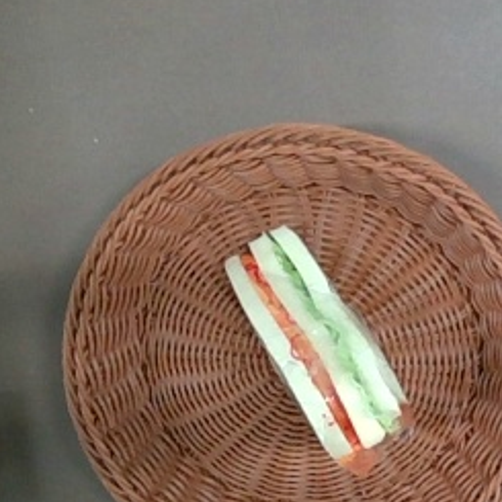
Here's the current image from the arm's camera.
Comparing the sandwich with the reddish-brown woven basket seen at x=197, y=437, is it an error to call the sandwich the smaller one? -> no
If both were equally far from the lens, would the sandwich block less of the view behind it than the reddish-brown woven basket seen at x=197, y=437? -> yes
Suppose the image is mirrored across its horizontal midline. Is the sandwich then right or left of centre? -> right
